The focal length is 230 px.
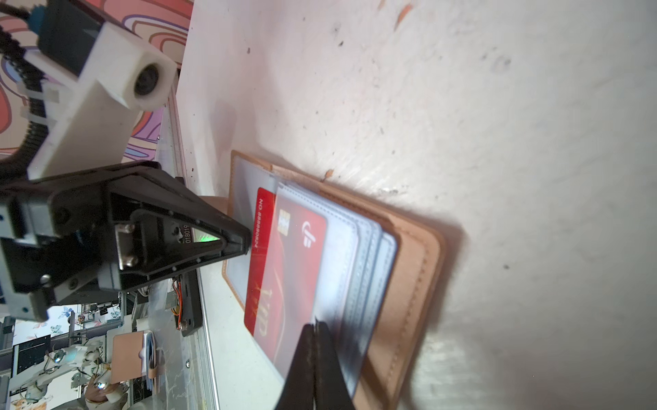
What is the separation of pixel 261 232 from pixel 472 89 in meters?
0.112

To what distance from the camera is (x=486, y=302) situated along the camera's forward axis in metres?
0.063

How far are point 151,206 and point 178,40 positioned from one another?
0.383 metres

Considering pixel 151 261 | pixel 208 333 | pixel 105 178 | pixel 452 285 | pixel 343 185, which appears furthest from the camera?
pixel 208 333

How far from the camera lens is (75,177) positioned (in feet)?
0.398

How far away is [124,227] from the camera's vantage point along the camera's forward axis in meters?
0.132

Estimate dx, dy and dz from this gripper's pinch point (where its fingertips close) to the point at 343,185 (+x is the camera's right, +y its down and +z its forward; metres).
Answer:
(0.013, -0.058, 0.006)

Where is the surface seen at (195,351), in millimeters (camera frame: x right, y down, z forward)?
(-148, 169, 282)

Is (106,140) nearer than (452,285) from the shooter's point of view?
No

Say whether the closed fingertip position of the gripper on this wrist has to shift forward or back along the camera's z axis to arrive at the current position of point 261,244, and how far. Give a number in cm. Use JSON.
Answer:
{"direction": "forward", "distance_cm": 3.9}

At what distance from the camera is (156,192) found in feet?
0.453

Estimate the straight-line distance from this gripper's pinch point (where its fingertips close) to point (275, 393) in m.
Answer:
0.086

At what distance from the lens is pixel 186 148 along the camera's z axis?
12.83 inches

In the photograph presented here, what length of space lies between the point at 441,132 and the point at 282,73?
0.336 ft

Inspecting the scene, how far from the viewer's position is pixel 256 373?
0.167m

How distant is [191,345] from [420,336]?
31.9 cm

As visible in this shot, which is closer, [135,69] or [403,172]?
[403,172]

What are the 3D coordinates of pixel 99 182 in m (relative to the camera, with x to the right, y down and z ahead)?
(-0.116, -0.011, 0.123)

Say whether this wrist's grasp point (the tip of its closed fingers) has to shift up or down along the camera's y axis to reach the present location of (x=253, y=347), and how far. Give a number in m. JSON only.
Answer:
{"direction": "down", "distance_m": 0.049}

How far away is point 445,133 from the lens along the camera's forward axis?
2.70 inches

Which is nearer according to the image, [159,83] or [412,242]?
[412,242]

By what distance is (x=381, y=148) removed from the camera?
0.280 feet

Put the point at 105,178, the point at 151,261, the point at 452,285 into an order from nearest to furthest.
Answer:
1. the point at 452,285
2. the point at 105,178
3. the point at 151,261

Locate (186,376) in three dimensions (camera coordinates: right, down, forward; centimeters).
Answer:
(-17.7, 21.8, 31.2)

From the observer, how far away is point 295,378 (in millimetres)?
65

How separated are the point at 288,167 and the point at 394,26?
0.255ft

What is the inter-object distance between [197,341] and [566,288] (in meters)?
0.332
